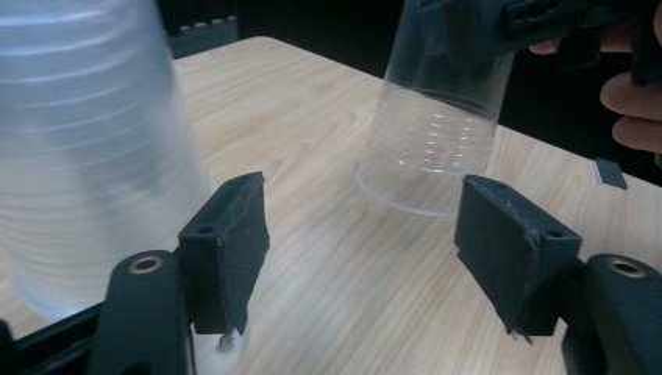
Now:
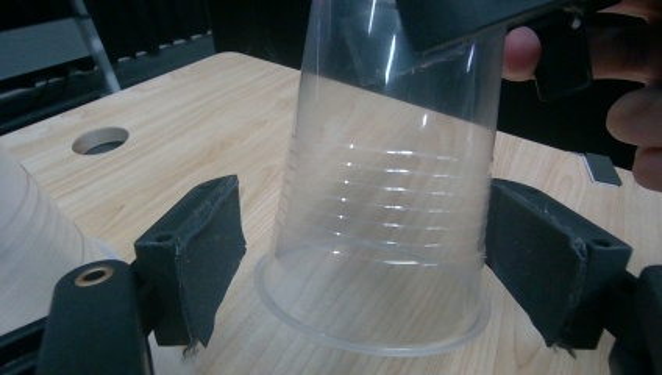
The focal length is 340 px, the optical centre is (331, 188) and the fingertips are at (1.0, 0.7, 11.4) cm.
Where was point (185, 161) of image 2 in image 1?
[227, 131]
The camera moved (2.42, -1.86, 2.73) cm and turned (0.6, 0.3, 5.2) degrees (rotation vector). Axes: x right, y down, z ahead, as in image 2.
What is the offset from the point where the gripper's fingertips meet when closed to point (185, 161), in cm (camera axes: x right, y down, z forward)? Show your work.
Same point in image 1: (227, 131)
Lens distortion: small
With the camera's turn undone = (227, 131) rotated by (-0.6, -0.3, -5.2) degrees = (221, 144)
Shift in x = 221 - 185 = 36 px
Pixels from centre = 221 - 331 = -110 px
Depth = (focal length * move right - pixels from centre * move ahead) / shift = (340 * 2.42 - (-110) * 2.73) / 36 = (822.8 - (-300.3)) / 36 = 1123.1 / 36 = 31.2 cm
Right of the camera = (x - centre x) * depth / focal length = (185 - 331) * 31.2 / 340 = -13.4 cm
Down from the camera = (y - centre y) * depth / focal length = (161 - 188) * 31.2 / 340 = -2.5 cm
Offset = (right, down, depth) - fingertips = (-13.4, -2.5, 31.2) - (1.0, 0.7, 11.4) = (-14.4, -3.2, 19.8) cm
Is that point where the fingertips would close? no
